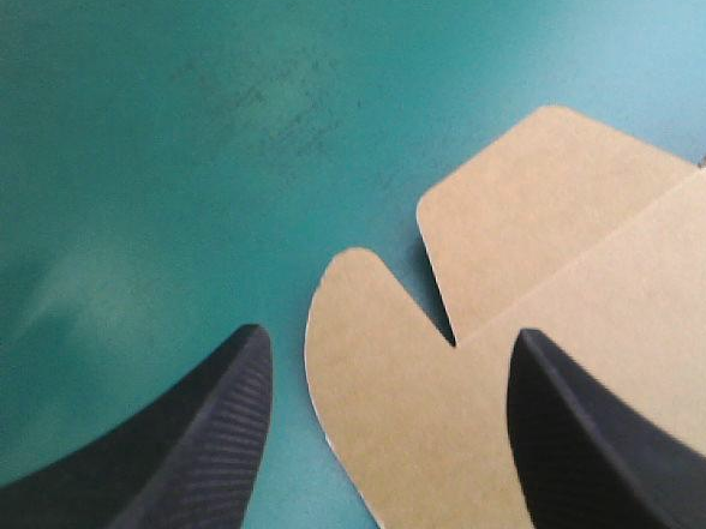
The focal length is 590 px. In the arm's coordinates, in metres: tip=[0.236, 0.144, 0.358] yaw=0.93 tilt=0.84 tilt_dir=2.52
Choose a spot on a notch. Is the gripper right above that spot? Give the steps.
Notch: at (450, 335)
Where the gripper would land: (390, 470)
Error right in the picture ≈ 0.040 m
Error up in the picture ≈ 0.086 m
Picture right, in the arm's axes = (cos(yaw), sin(yaw)) = (cos(0.93), sin(0.93)) = (0.598, 0.802)
Picture up, in the arm's axes = (-sin(yaw), cos(yaw)) = (-0.802, 0.598)
Move = error right × picture right + error up × picture up = 0.040 × (0.598, 0.802) + 0.086 × (-0.802, 0.598) = (-0.045, 0.084) m
Target = tip + move = (0.236, 0.144) + (-0.045, 0.084) = (0.191, 0.228) m
Distance to move = √((-0.045)² + 0.084²) = 0.095 m
Lined up (within 0.02 m)? 0.095 ≥ 0.02, so no
